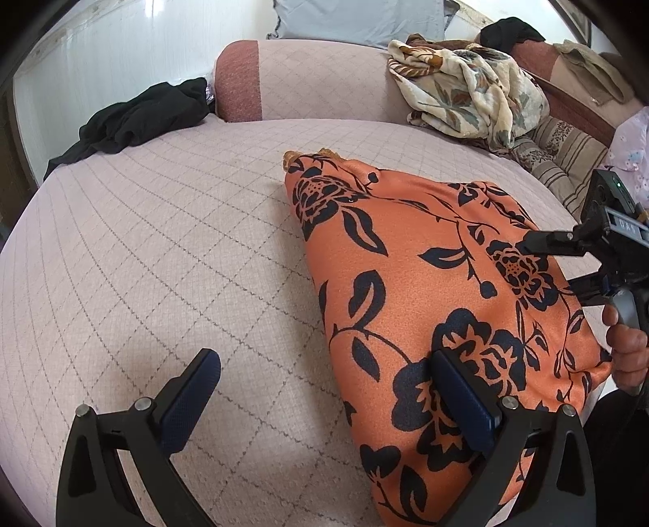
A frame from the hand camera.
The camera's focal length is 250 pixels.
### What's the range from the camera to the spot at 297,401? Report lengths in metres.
0.123 metres

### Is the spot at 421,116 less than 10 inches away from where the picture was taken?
no

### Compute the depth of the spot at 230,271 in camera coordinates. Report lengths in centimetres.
17.4 centimetres

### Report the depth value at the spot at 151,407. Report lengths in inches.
2.4 inches

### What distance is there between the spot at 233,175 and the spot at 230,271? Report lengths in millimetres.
152 millimetres

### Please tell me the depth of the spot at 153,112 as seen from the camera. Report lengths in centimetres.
30.3 centimetres

